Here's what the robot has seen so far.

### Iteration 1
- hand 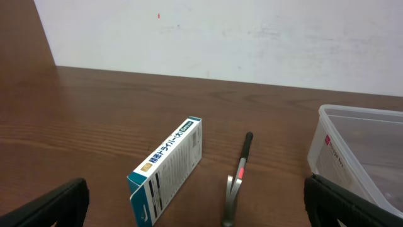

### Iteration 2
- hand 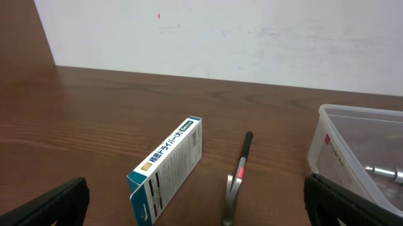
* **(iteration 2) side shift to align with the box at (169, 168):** left 4.0 cm
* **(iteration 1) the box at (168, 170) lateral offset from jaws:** left 4.0 cm
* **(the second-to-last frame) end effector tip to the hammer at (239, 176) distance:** 22.1 cm
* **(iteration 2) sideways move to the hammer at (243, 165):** right 6.2 cm
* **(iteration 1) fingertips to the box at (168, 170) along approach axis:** 12.0 cm
